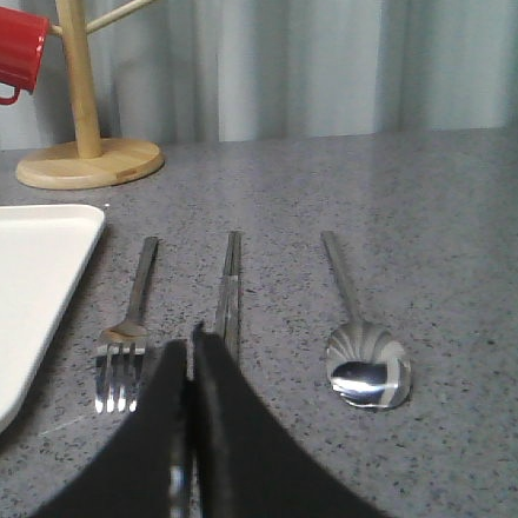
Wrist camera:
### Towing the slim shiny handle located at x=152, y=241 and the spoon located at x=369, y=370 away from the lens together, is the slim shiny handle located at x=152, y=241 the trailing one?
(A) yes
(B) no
(B) no

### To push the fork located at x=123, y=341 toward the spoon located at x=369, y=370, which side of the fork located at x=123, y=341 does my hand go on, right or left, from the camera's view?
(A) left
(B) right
(A) left

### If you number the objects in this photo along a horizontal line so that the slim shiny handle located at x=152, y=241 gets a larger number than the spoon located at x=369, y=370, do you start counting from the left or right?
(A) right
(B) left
(A) right

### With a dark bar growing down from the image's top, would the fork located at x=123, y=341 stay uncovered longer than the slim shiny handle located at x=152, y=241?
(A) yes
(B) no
(A) yes

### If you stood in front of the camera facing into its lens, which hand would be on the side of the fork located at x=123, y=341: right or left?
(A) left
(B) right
(B) right

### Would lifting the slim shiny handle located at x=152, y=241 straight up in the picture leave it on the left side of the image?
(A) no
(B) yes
(B) yes

